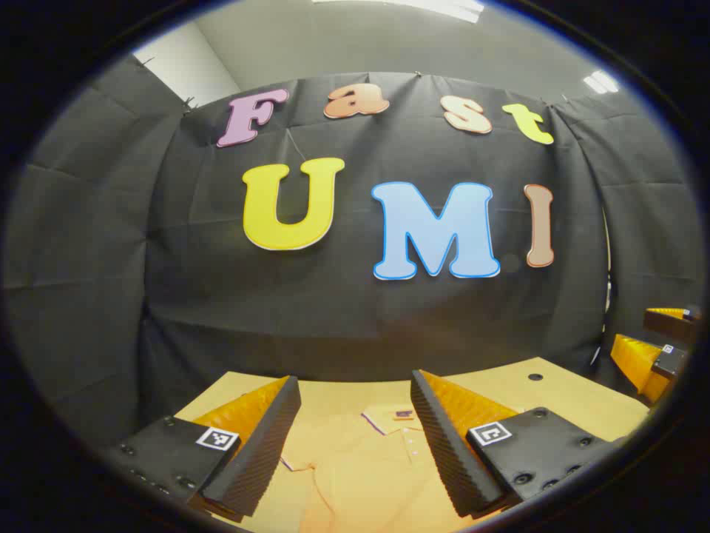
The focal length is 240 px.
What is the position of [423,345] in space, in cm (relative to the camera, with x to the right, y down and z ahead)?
(21.6, 28.0, 68.5)

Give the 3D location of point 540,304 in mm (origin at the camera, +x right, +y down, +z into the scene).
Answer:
(698, 156, 681)

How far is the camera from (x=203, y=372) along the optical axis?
0.694m

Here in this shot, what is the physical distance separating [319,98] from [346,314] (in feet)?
3.164

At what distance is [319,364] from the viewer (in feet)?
2.266

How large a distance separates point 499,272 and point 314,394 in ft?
2.356

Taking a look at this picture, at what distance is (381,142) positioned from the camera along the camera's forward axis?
713mm

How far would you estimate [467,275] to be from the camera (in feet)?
2.203

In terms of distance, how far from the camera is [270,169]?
2.380 ft

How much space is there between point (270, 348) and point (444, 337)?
0.562 m

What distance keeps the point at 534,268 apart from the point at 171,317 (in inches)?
54.64

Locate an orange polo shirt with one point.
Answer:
(360, 474)

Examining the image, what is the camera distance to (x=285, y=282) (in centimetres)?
70.4

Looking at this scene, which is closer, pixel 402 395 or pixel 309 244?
pixel 402 395

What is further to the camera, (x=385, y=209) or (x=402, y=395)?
(x=385, y=209)

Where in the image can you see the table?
[567, 403]

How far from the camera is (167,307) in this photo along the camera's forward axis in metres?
0.703

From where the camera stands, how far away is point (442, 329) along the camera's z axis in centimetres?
68.4
